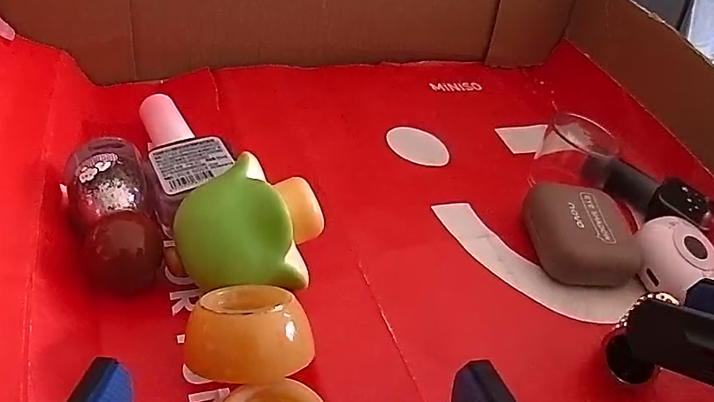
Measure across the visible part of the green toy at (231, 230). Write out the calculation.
True size ≈ 3.7 cm
Endpoints: (175, 244), (292, 216)
Size in pixels = √((292 - 175)² + (244 - 216)²) = 120 px
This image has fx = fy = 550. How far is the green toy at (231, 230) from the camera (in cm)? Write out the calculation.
Depth = focal length · true size / size in pixels = 550 · 3.7 / 120 = 17.0 cm
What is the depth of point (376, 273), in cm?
19.2
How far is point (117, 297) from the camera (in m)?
0.174
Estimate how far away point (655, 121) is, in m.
0.264
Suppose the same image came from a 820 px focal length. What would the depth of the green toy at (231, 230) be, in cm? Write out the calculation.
Depth = focal length · true size / size in pixels = 820 · 3.7 / 120 = 25.3 cm
